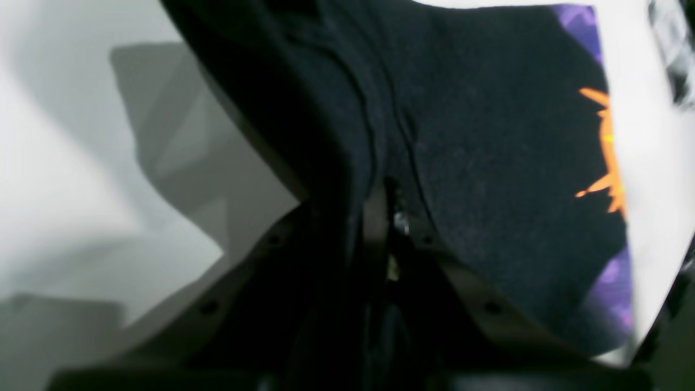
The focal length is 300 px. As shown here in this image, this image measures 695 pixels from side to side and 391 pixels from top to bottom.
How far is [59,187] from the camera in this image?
8.0 centimetres

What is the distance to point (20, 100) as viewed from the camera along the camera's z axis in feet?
0.251

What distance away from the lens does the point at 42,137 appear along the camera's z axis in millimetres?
79

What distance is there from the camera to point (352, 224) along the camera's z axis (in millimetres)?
92

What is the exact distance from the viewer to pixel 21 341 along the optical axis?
0.252 feet

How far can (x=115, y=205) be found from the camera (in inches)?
3.37

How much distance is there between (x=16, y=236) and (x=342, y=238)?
0.285ft

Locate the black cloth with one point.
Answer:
(488, 136)

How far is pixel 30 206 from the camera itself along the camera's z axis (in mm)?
77

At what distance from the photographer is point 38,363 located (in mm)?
78

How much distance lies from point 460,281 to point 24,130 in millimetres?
119

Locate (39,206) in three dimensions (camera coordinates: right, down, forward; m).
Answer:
(-0.085, 0.002, 0.078)

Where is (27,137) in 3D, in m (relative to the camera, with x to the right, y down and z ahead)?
(-0.087, -0.016, 0.077)

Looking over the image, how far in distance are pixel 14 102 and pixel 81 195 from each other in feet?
0.093
